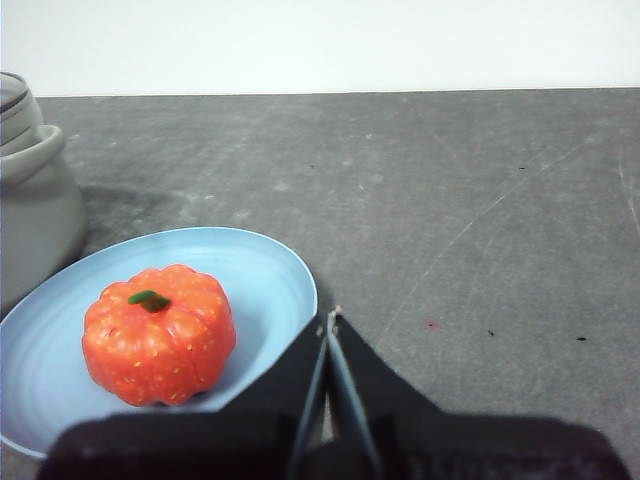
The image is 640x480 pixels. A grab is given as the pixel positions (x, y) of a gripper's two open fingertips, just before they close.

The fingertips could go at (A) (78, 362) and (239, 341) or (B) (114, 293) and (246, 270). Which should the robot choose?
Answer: A

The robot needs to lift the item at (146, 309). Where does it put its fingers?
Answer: [[77, 370], [237, 304]]

